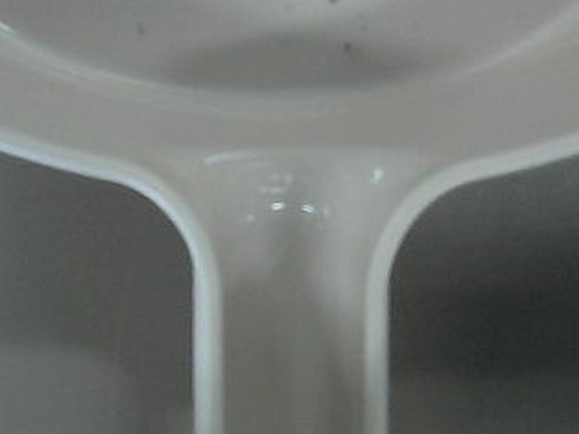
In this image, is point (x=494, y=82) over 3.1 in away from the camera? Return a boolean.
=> true
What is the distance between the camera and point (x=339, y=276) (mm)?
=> roughly 153 mm
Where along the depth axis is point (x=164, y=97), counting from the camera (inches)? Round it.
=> roughly 8 in
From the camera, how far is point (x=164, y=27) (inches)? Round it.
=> roughly 8 in
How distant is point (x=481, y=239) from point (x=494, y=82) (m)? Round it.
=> roughly 0.04 m
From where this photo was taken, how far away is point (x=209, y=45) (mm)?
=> roughly 193 mm
